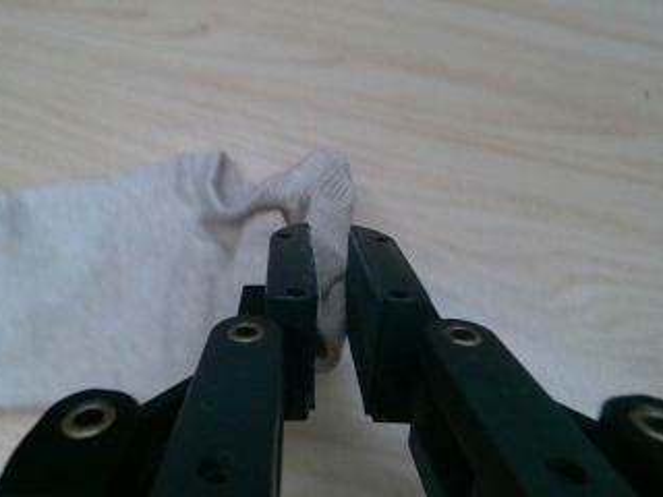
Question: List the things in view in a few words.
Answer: Pale fabric, black gripper, wood-grain surface

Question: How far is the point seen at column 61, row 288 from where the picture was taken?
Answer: around 4.9 inches

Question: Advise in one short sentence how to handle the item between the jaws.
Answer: Pinch its bunched edge firmly and lift slowly so it doesn't slip.

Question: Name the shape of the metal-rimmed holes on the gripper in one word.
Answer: Round

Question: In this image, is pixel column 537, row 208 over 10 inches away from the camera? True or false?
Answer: false

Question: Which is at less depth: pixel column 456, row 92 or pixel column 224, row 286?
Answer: pixel column 224, row 286

